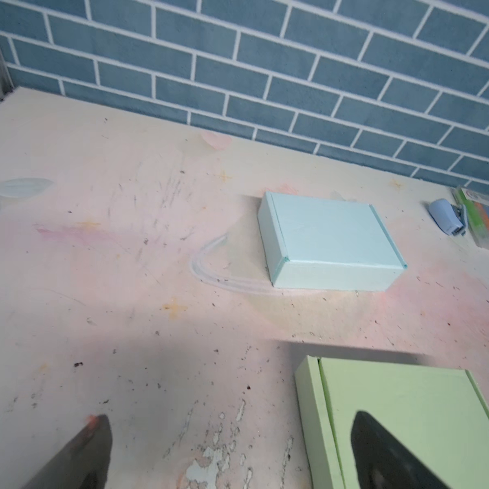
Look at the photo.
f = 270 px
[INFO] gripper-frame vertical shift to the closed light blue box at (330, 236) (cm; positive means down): 2.5
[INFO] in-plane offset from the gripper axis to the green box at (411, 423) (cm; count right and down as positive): (14.2, 10.6)
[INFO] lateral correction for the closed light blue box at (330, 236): right
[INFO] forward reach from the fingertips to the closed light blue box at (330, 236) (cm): 23.4
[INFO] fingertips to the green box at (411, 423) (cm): 19.2
